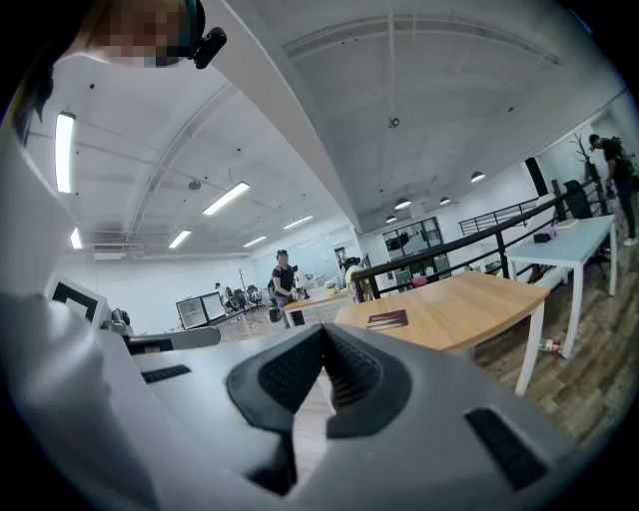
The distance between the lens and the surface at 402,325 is 27.1 in.
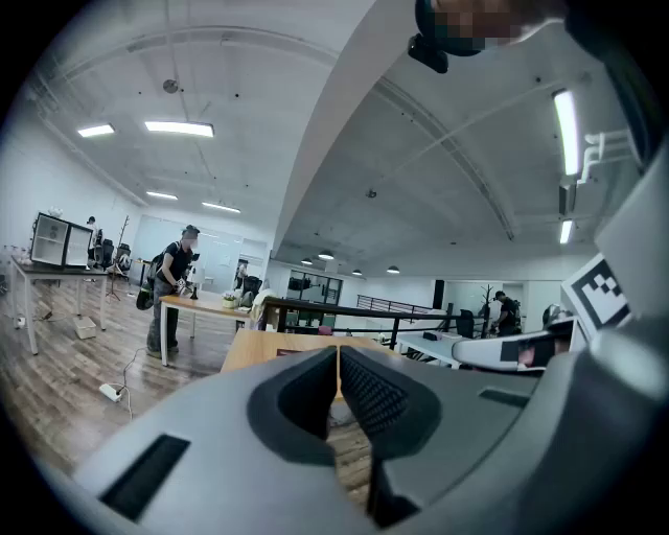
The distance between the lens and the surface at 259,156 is 117.0 in.
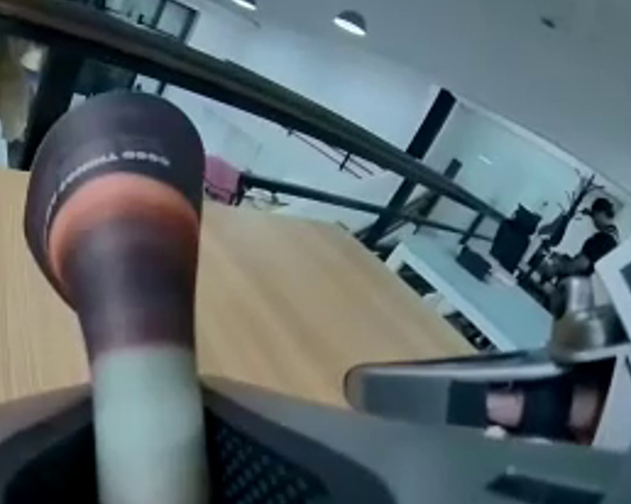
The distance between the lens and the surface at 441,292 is 56.1 in.
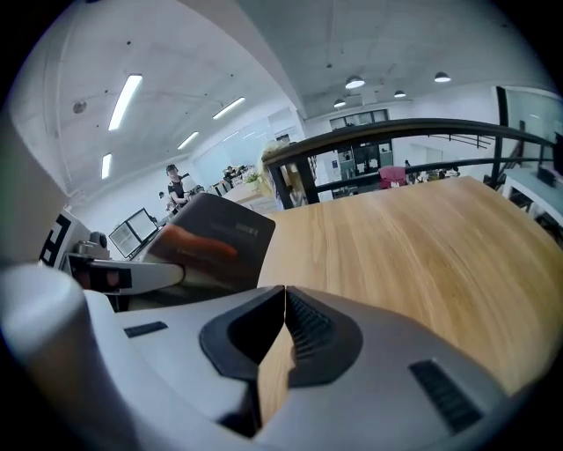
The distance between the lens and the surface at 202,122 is 161.3 in.
